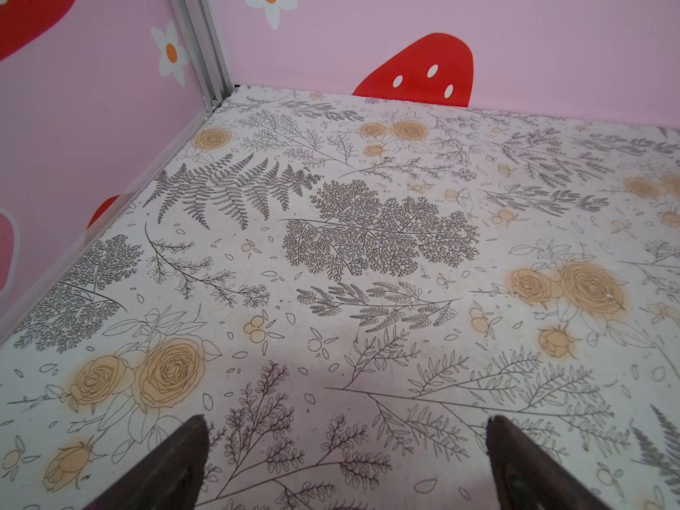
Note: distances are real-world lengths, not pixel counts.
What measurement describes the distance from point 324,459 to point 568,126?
39.7 centimetres

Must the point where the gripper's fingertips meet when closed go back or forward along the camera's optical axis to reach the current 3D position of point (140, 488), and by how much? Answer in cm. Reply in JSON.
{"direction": "back", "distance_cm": 2.4}

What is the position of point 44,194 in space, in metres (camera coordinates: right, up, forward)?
(-0.249, 0.048, 0.252)

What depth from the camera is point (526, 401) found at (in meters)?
0.152

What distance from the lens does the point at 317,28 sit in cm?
36.8

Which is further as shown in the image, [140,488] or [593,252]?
[593,252]

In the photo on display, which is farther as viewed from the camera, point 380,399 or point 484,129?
point 484,129

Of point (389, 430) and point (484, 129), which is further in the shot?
point (484, 129)

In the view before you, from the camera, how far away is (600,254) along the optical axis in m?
0.211

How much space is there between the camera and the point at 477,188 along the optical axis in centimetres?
26.2

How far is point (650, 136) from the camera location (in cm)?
30.5

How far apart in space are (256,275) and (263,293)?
1.7 centimetres

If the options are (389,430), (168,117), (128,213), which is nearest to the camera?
(389,430)

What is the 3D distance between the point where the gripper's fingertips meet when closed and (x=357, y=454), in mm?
63

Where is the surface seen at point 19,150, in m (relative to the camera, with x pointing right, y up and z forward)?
(-0.249, 0.076, 0.234)

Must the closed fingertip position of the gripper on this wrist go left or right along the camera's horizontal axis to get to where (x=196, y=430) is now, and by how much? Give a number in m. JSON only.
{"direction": "left", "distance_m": 0.047}

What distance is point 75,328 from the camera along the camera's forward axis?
19.0cm

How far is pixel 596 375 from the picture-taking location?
159 millimetres

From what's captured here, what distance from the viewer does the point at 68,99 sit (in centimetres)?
26.4

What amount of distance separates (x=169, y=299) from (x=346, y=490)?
0.158m

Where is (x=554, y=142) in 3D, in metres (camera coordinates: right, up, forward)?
(0.231, 0.112, 0.303)

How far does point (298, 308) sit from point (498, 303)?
0.447 feet

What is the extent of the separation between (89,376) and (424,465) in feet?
0.638

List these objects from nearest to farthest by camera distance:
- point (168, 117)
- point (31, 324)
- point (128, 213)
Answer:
point (31, 324) < point (128, 213) < point (168, 117)

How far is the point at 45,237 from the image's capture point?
256 millimetres

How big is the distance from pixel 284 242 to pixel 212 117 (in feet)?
0.721

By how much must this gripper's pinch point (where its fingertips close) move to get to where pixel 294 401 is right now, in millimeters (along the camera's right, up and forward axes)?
(-28, -22, 65)
